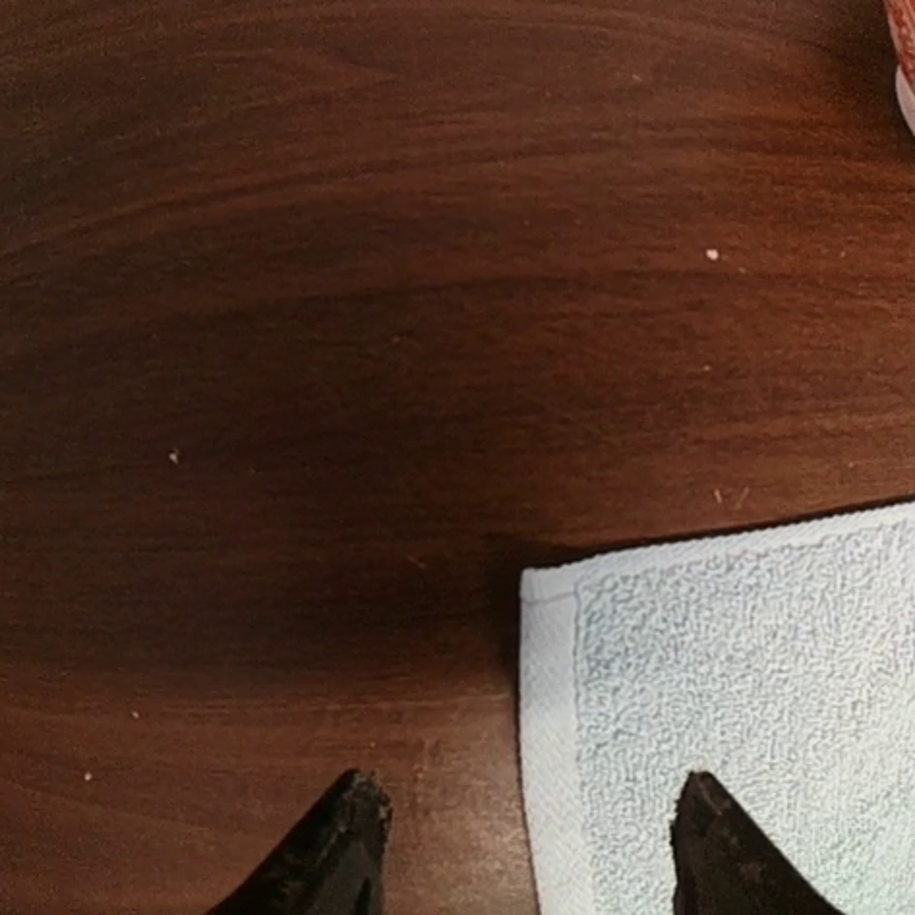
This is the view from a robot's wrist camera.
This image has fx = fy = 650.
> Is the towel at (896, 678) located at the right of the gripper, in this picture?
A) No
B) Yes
B
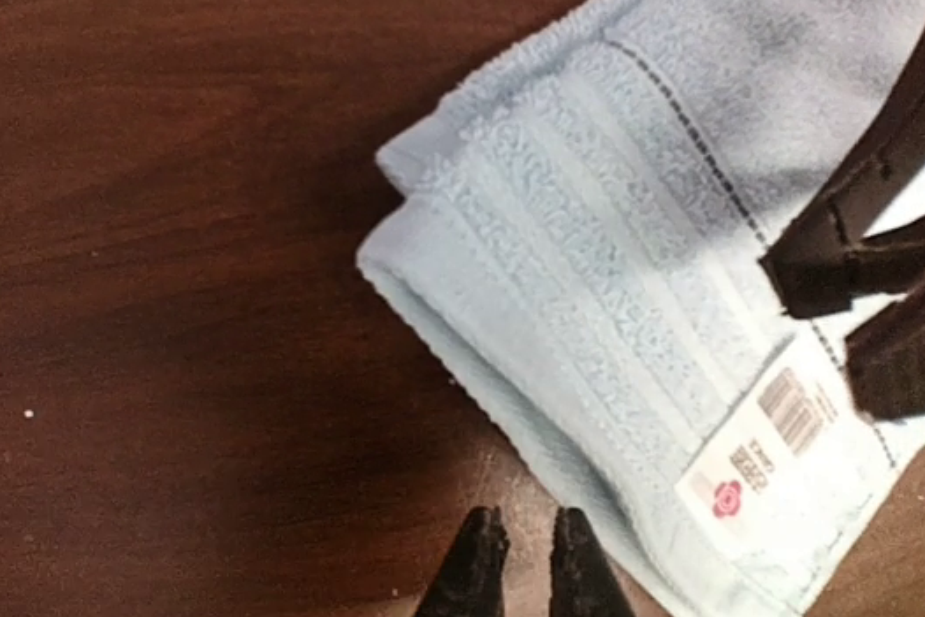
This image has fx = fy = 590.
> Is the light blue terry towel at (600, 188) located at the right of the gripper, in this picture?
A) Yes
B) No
A
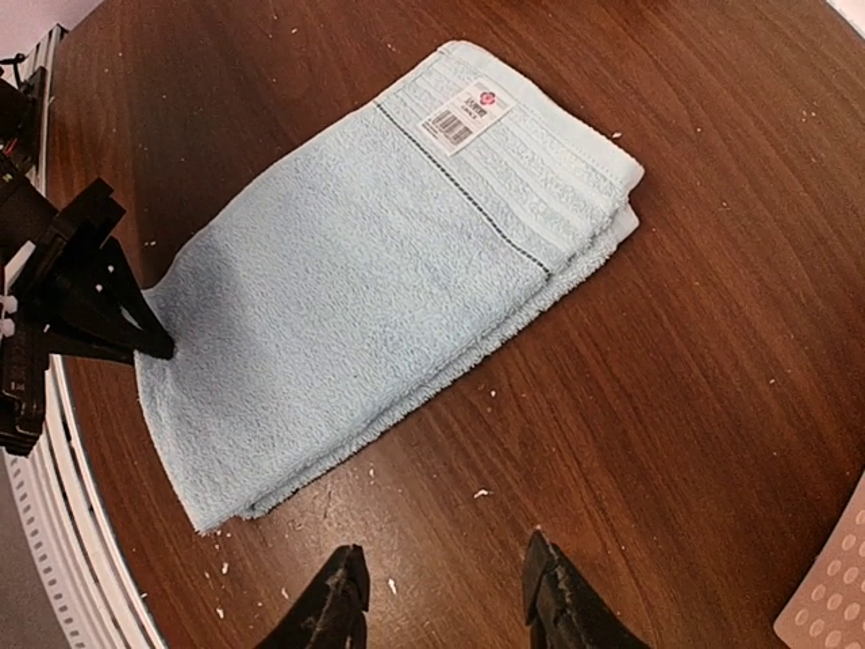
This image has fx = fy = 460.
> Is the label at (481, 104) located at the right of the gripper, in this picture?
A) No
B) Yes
B
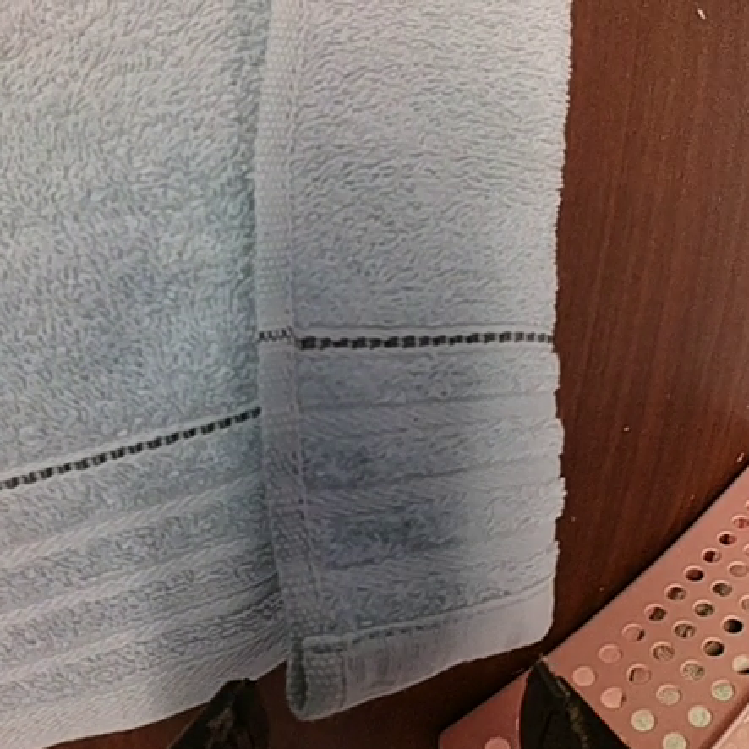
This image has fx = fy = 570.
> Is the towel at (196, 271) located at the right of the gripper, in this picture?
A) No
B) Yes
A
